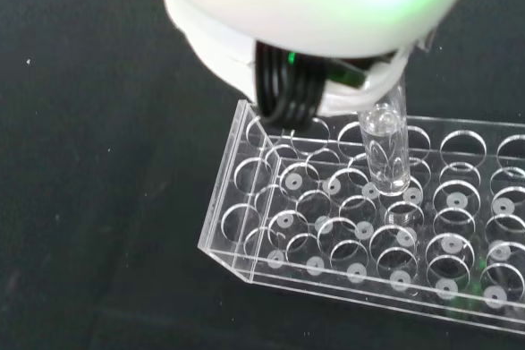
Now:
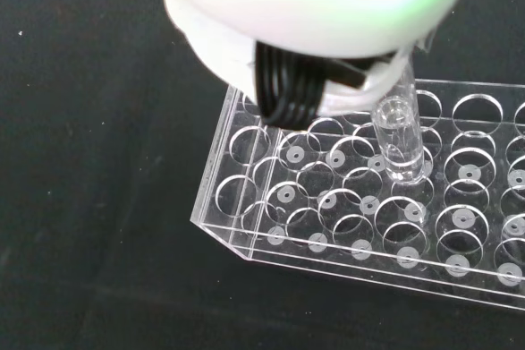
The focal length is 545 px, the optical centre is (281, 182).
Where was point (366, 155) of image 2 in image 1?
[360, 184]
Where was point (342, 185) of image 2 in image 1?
[339, 213]
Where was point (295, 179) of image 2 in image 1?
[294, 207]
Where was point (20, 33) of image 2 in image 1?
[28, 61]
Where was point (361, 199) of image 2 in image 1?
[356, 225]
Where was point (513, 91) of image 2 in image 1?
[496, 128]
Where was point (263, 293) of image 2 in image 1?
[263, 315]
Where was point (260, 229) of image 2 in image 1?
[261, 253]
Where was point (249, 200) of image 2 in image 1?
[251, 227]
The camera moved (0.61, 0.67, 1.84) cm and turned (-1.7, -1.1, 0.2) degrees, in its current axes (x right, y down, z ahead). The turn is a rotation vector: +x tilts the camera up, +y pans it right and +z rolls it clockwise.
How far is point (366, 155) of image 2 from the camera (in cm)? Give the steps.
Same point in image 1: (360, 184)
Lens distortion: small
With the camera's turn undone = (360, 184) rotated by (1.7, 1.1, -0.2) degrees = (371, 168)
Parallax in y = 168 - 155 = 13 px
Pixels from centre = 168 - 182 = -14 px
Depth = (focal length · move down - pixels from centre · move ahead) / parallax = (545 · 0.67 - (-14) · 1.84) / 13 = (365.15 - (-25.76)) / 13 = 390.91 / 13 = 30.1 cm
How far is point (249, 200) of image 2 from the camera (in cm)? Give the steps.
Same point in image 1: (251, 227)
Lens distortion: small
With the camera's turn undone = (251, 227) rotated by (1.7, 1.1, -0.2) degrees = (262, 211)
Parallax in x = 262 - 249 = 13 px
Pixels from centre = 262 - 281 = -19 px
Depth = (focal length · move right - pixels from centre · move ahead) / parallax = (545 · 0.61 - (-19) · 1.84) / 13 = (332.45 - (-34.96)) / 13 = 367.41 / 13 = 28.3 cm
